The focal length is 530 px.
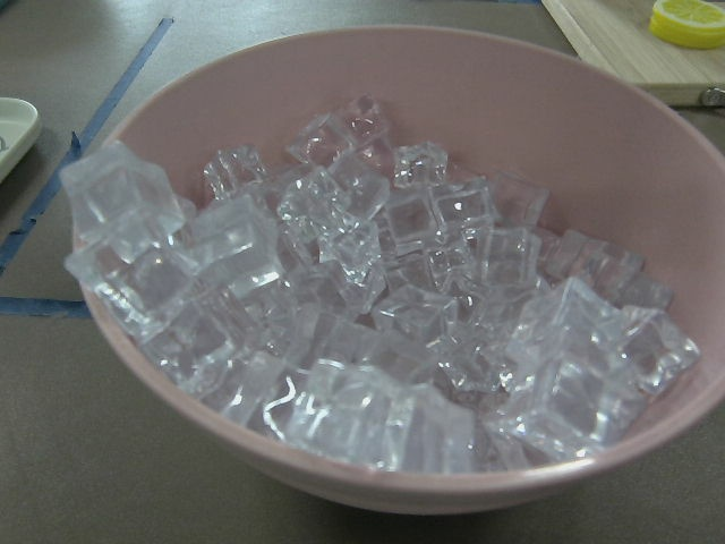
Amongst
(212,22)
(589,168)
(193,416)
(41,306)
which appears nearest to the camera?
(193,416)

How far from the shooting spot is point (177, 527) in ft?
0.600

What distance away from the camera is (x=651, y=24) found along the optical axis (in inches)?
16.71

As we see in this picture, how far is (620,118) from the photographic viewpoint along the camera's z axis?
0.204 meters

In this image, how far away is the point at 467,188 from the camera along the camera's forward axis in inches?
8.74

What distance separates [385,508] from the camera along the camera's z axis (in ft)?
0.411

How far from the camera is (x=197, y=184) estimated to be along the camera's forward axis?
0.207 meters

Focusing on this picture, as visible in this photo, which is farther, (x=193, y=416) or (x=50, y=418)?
(x=50, y=418)

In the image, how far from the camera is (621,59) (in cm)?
39.3

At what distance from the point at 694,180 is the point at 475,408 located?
108mm

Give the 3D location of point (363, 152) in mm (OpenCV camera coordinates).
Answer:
(0, -55, 236)

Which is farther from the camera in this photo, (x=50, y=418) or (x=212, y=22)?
(x=212, y=22)

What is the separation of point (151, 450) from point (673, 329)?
0.184 meters

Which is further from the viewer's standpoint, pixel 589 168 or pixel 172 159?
pixel 589 168

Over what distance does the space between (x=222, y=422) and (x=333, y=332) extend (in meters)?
0.060

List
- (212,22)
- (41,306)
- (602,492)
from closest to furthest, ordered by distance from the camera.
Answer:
(602,492) < (41,306) < (212,22)

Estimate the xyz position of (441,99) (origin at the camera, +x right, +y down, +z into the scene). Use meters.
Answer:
(0.036, -0.080, 0.241)

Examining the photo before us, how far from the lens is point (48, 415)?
0.210 m

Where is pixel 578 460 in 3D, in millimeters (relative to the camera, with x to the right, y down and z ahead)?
(44, 38, 109)

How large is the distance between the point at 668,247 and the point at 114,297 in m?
0.179

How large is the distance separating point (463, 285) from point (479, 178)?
0.051 meters

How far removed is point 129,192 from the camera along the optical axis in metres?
0.140

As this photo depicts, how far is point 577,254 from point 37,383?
8.86 inches
